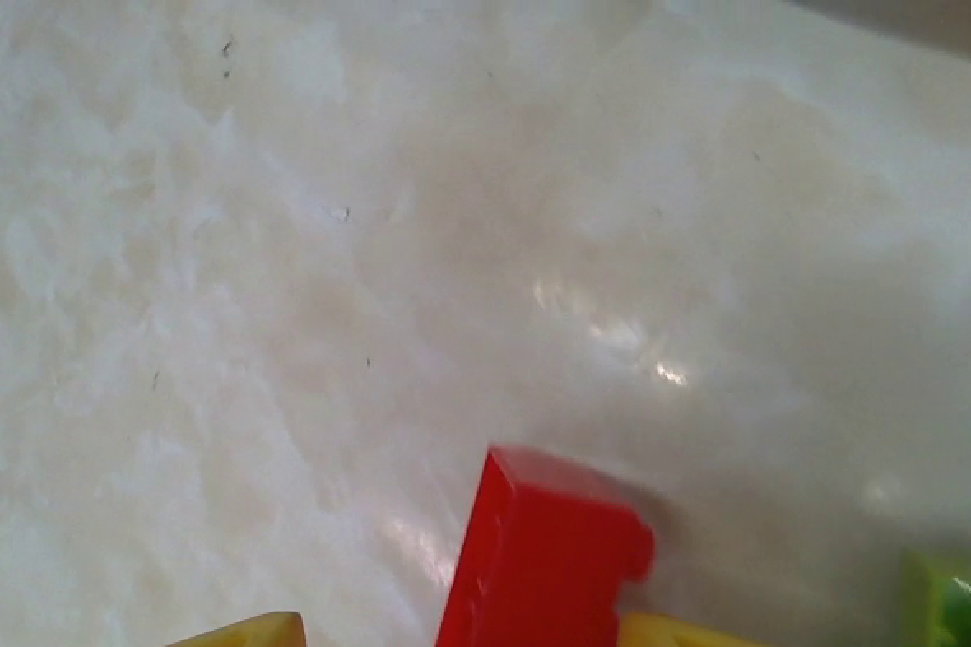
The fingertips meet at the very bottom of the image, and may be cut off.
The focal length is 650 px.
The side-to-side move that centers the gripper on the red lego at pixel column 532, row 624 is 1 cm right.
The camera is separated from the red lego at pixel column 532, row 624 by 10 cm.
